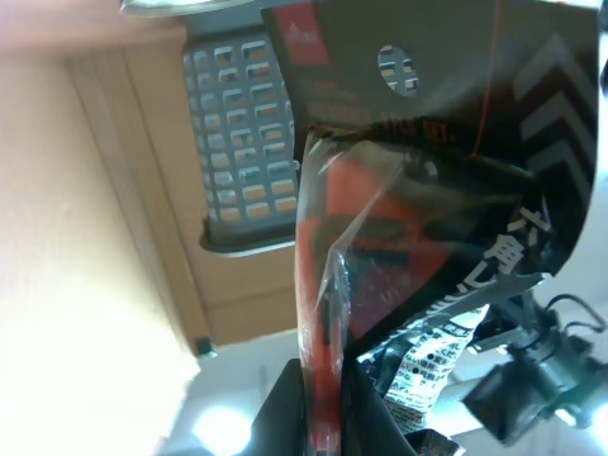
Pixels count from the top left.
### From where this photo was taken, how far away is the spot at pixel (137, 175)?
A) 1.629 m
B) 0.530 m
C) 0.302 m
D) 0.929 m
D

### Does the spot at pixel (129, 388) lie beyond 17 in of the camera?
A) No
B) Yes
B

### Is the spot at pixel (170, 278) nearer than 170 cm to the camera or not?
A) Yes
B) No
A

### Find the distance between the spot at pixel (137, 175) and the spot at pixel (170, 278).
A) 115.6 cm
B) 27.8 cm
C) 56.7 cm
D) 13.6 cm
B

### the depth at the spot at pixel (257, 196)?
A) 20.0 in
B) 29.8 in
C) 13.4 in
A

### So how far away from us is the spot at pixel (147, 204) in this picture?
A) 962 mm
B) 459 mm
A

